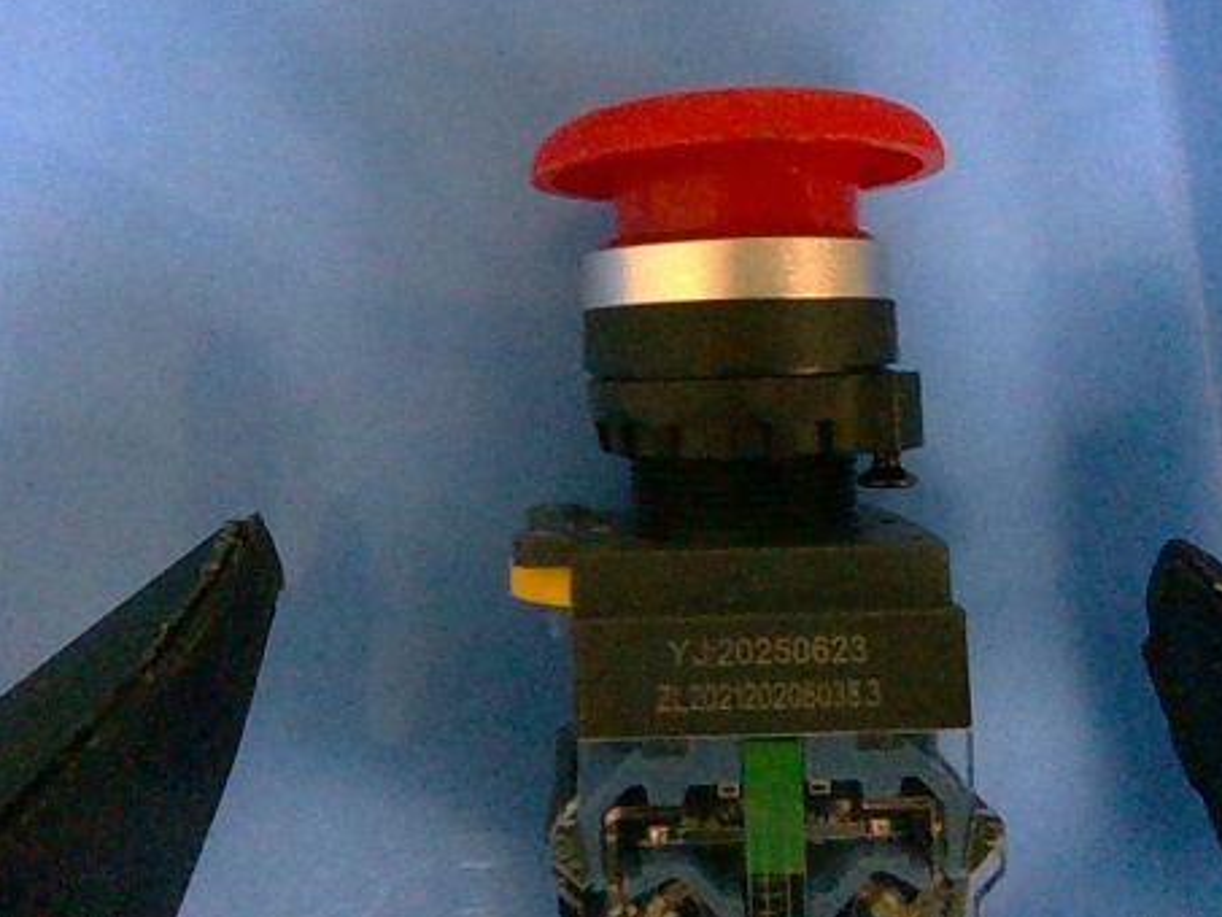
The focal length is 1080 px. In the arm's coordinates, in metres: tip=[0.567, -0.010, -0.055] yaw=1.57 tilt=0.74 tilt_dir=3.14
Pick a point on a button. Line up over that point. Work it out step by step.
Button: pixel (743, 422)
Spot straight below the gripper: (692, 531)
Offset right in the picture ≈ 0.003 m
Offset up in the picture ≈ 0.008 m
Picture right, in the arm's axes = (cos(yaw), sin(yaw)) = (cos(1.57), sin(1.57)) = (0.001, 1.000)
Picture up, in the arm's axes = (-sin(yaw), cos(yaw)) = (-1.000, 0.001)
Move = offset right × picture right + offset up × picture up = 0.003 × (0.001, 1.000) + 0.008 × (-1.000, 0.001) = (-0.008, 0.003) m
Goal = tip + move = (0.567, -0.010) + (-0.008, 0.003) = (0.559, -0.007) m
Length of the move = √((-0.008)² + 0.003²) = 0.009 m
Lined up before moving (within 0.02 m)? 0.009 < 0.02, so yes
